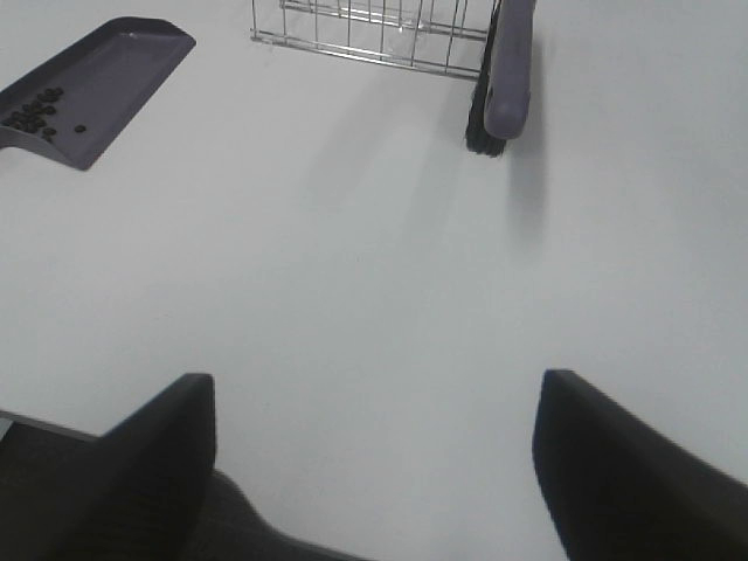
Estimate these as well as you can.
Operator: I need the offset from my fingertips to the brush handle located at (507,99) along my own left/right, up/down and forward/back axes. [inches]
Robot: 3.8 inches to the right, then 1.3 inches up, then 12.0 inches forward
